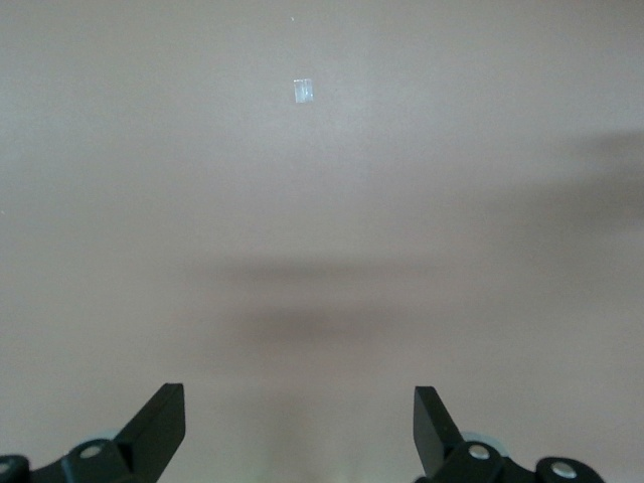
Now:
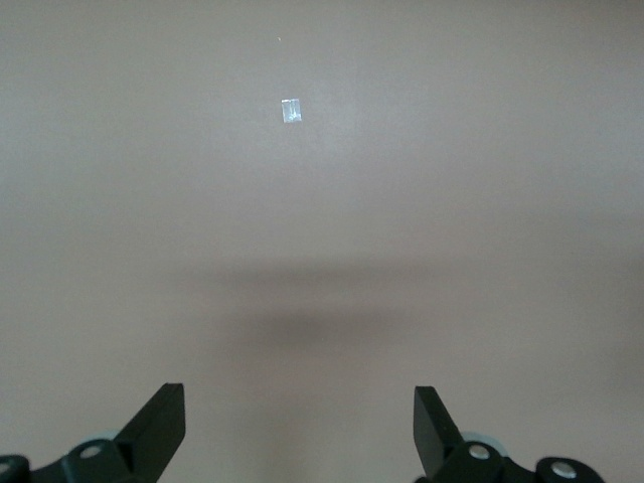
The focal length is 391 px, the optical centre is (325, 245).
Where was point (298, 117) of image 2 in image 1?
[310, 97]
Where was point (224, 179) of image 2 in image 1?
[235, 161]
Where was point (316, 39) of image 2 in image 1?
[328, 19]
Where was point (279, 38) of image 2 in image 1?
[291, 17]
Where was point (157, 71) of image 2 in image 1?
[167, 51]
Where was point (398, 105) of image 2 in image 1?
[411, 85]
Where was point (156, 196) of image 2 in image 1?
[166, 178]
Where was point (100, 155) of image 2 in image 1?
[109, 136]
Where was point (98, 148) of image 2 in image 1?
[107, 128]
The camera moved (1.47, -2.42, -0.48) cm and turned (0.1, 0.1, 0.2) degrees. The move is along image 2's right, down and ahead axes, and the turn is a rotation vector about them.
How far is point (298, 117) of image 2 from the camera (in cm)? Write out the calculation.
Same point in image 1: (310, 97)
Lens distortion: small
With the camera's turn undone = (310, 97) rotated by (-0.1, -0.1, -0.2) degrees = (309, 98)
Disparity in y = 98 - 117 = -19 px
Pixels from centre = 98 - 245 = -147 px
Depth = (focal length * move down - pixels from centre * move ahead) / disparity = (391 * (-2.42) - (-147) * (-0.48)) / (-19) = (-946.22 - 70.56) / (-19) = -1016.78 / (-19) = 53.5 cm
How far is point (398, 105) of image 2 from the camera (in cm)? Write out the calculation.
Same point in image 1: (411, 85)
Lens distortion: small
With the camera's turn undone = (411, 85) rotated by (-0.1, -0.1, -0.2) degrees = (410, 86)
Disparity in y = 86 - 105 = -19 px
Pixels from centre = 86 - 245 = -159 px
Depth = (focal length * move down - pixels from centre * move ahead) / disparity = (391 * (-2.42) - (-159) * (-0.48)) / (-19) = (-946.22 - 76.32) / (-19) = -1022.54 / (-19) = 53.8 cm
